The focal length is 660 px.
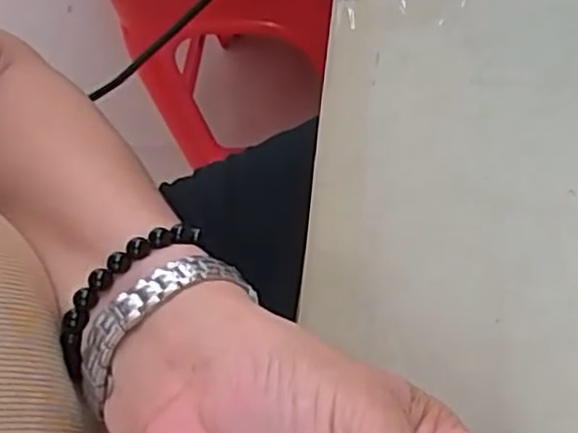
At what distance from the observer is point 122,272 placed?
0.258 metres

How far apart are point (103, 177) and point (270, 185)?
22.1 centimetres

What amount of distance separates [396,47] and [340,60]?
2.8cm

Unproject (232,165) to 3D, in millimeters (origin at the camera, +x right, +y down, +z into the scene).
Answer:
(-38, -39, 510)

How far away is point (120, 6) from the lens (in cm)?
75.8

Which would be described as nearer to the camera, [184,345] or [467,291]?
[184,345]

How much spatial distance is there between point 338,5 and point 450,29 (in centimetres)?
6.1

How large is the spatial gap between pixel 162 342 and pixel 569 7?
0.231 m

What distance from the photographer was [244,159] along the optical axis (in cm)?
50.6

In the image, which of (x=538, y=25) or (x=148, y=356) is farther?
(x=538, y=25)

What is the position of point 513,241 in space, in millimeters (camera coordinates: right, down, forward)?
(92, 11, 262)

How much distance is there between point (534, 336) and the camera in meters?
0.248

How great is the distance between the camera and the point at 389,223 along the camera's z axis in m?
0.285

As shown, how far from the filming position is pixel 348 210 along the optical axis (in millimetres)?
294

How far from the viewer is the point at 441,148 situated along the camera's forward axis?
28.9 cm

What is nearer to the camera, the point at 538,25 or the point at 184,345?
the point at 184,345

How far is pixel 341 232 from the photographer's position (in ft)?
0.957

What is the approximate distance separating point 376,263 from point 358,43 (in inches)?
4.54

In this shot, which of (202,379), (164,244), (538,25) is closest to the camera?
(202,379)

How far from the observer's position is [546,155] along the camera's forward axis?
269 mm

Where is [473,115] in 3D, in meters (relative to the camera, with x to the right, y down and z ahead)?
(0.084, -0.046, 0.291)

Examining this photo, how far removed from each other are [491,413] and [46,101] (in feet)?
0.791

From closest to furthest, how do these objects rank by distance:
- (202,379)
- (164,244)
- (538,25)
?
(202,379)
(164,244)
(538,25)
